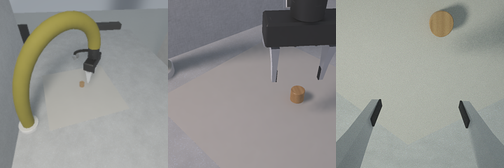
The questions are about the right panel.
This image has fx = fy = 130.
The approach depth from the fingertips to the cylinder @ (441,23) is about 3.3 inches.
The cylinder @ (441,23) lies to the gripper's right.
